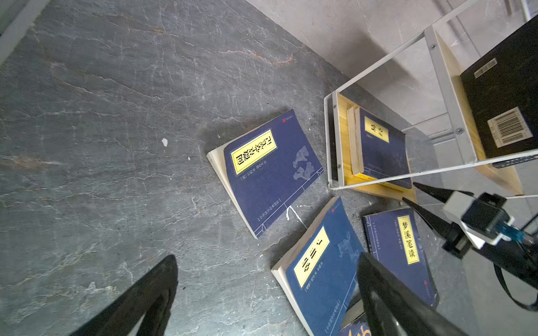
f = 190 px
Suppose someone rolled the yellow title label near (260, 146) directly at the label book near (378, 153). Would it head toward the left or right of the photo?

right

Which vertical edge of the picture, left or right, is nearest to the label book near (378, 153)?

right

